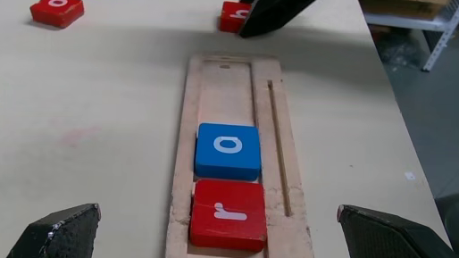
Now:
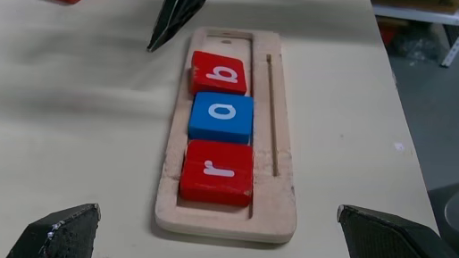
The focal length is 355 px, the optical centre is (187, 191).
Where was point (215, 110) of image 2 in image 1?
[221, 143]
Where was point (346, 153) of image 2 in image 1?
[358, 186]
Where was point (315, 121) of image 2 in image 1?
[323, 152]
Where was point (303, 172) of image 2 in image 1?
[315, 209]
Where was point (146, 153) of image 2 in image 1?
[150, 193]
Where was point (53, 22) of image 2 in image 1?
[43, 48]
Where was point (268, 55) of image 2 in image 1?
[269, 81]
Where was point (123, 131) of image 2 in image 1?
[124, 168]
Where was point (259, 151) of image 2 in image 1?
[269, 188]
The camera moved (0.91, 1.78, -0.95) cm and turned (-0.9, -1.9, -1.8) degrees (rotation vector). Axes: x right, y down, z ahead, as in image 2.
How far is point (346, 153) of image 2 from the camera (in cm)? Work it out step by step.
Match in image 1: (358, 186)
Lens distortion: small
Corrected for the turn = (358, 186) rotated by (0.9, 1.9, 1.8) degrees = (373, 186)
Disparity in y = 186 - 153 = 33 px
Pixels from centre = 186 - 191 = -5 px
Depth = (focal length · move down - pixels from centre · move ahead) / disparity = (355 · 1.78 - (-5) · (-0.95)) / 33 = (631.9 - 4.75) / 33 = 627.15 / 33 = 19.0 cm
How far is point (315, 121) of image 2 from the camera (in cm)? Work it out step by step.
Match in image 1: (323, 152)
Lens distortion: small
Corrected for the turn = (323, 152) rotated by (0.9, 1.9, 1.8) degrees = (338, 150)
Disparity in y = 150 - 121 = 29 px
Pixels from centre = 150 - 191 = -41 px
Depth = (focal length · move down - pixels from centre · move ahead) / disparity = (355 · 1.78 - (-41) · (-0.95)) / 29 = (631.9 - 38.95) / 29 = 592.95 / 29 = 20.4 cm
